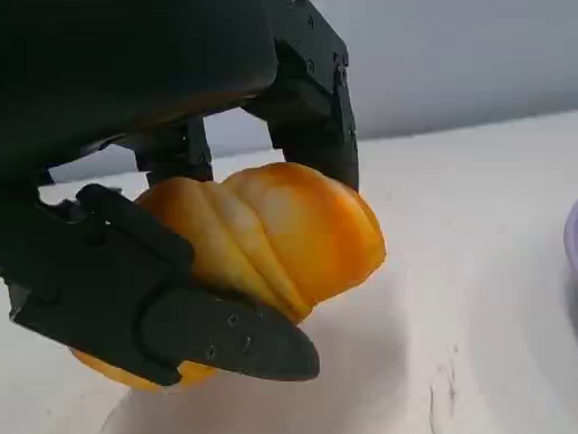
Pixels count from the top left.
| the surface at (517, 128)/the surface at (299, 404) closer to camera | surface at (299, 404) |
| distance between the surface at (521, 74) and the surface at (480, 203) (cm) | 17.9 |
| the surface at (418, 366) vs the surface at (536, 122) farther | surface at (536, 122) |
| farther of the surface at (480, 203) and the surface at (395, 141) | surface at (395, 141) |
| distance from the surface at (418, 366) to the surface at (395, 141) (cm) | 29.8 |
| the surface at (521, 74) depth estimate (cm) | 38.5 |
